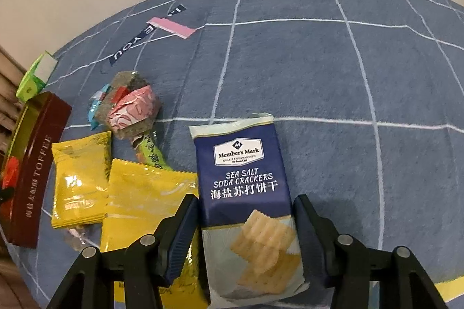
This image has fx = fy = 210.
Question: In the frame, is the blue grid-patterned cloth @ <392, 99> to the right or to the left of the blue soda cracker pack @ <251, 248>?
(A) right
(B) left
Answer: A

Question: Hey, quick question: would the blue soda cracker pack @ <251, 248> be too wide for the gripper if the fingers open to 2 centimeters?
(A) Yes
(B) No
Answer: A

Question: vertically in the picture, does the blue soda cracker pack @ <251, 248> go down or up to reach the blue grid-patterned cloth @ <392, 99>?
(A) down
(B) up
Answer: B

